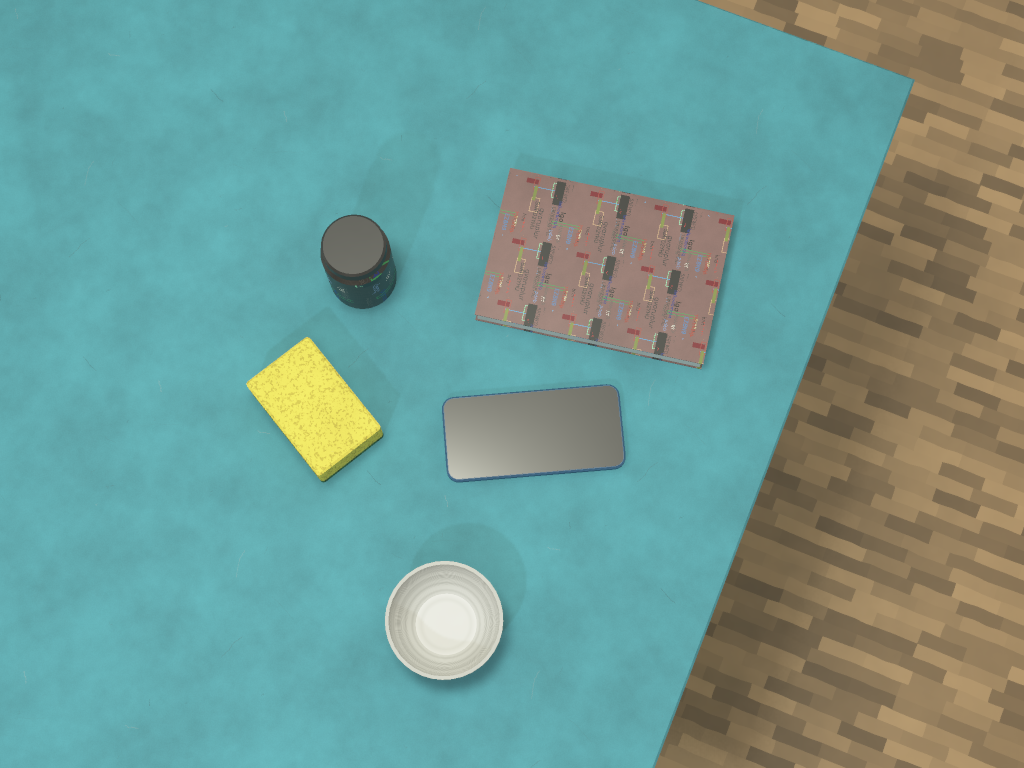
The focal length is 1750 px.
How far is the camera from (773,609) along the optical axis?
2339 mm

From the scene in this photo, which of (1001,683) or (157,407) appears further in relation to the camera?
(1001,683)

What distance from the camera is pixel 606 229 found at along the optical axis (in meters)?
1.591

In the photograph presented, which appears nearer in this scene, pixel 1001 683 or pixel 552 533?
pixel 552 533

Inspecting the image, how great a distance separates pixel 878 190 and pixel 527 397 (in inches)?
42.40

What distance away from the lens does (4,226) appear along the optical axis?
161.8 centimetres

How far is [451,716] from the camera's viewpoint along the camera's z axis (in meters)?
1.511

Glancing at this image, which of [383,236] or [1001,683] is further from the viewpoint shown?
[1001,683]

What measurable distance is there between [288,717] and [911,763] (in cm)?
107.9

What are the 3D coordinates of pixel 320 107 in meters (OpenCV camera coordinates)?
(-0.180, -0.260, 1.642)

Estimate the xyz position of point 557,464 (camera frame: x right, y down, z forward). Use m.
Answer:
(0.040, 0.071, 1.552)

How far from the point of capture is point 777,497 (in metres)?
2.374

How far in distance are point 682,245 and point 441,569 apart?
1.201 ft

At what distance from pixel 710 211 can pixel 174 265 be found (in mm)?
494

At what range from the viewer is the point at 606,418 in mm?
1562

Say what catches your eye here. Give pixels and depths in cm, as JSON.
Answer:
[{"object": "jar", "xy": [358, 261], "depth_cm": 150.2}, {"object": "book", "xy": [605, 268], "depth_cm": 158.3}]

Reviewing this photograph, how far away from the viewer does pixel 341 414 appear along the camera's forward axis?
60.43 inches

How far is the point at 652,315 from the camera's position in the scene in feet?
5.157
